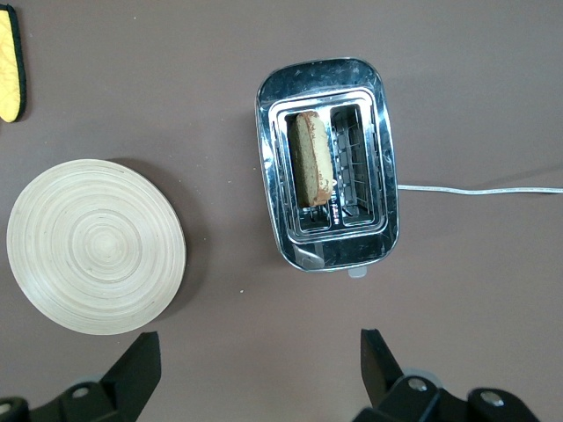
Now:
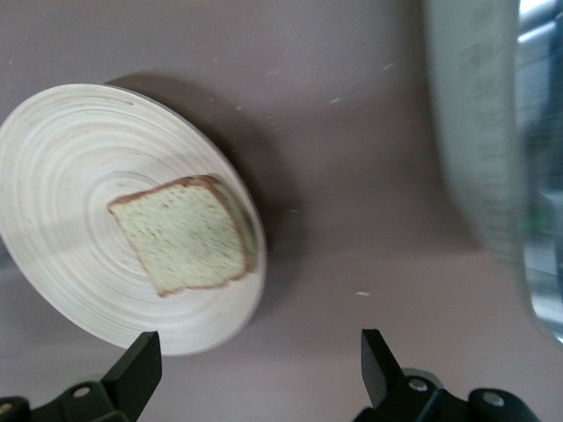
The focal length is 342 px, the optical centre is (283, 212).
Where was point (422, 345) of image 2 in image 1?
[275, 325]
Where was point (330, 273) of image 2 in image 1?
[222, 278]
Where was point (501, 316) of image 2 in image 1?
[314, 304]
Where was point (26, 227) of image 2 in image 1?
[25, 241]
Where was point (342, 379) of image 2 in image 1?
[227, 355]
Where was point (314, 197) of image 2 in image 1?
[216, 231]
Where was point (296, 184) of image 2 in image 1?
[207, 224]
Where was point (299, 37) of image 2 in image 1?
[213, 152]
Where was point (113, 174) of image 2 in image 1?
[98, 210]
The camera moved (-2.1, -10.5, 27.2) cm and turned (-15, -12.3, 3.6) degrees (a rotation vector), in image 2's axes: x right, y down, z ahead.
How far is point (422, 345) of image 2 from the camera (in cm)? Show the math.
Match in image 1: (275, 325)
Lens distortion: small
Without the rotation = (275, 325) rotated by (15, 12.3, -3.6) degrees = (352, 231)
Shift in y = 231 - 345 = -114 px
Pixels from centre = 231 - 212 = 19 px
Depth = (focal length * move down - pixels from centre * move ahead) / shift = (342 * (-10.5) - 19 * 27.2) / (-114) = (-3591 - 516.8) / (-114) = -4107.8 / (-114) = 36.0 cm
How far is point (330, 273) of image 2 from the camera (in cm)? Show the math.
Match in image 1: (222, 278)
Lens distortion: small
Without the rotation = (222, 278) rotated by (15, 12.3, -3.6) degrees = (298, 188)
Shift in y = 188 - 273 = -85 px
Pixels from centre = 188 - 212 = -24 px
Depth = (focal length * move down - pixels from centre * move ahead) / shift = (342 * (-10.5) - (-24) * 27.2) / (-85) = (-3591 - (-652.8)) / (-85) = -2938.2 / (-85) = 34.6 cm
